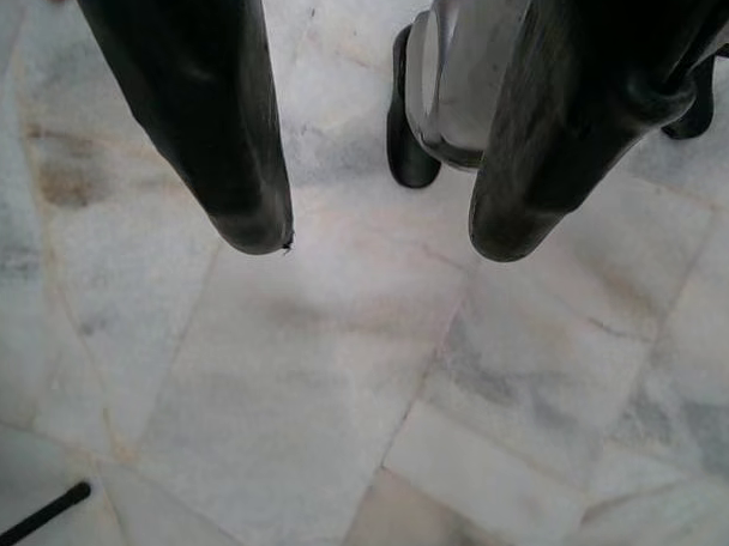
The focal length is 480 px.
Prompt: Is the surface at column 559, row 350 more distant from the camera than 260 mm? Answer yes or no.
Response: yes

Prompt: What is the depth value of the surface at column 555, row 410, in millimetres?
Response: 652 mm

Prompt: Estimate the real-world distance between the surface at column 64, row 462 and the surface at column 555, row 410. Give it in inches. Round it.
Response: 27 in

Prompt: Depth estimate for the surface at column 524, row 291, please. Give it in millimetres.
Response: 627 mm

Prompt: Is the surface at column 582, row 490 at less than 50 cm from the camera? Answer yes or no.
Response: no

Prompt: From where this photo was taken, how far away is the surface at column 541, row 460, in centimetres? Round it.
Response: 66 cm

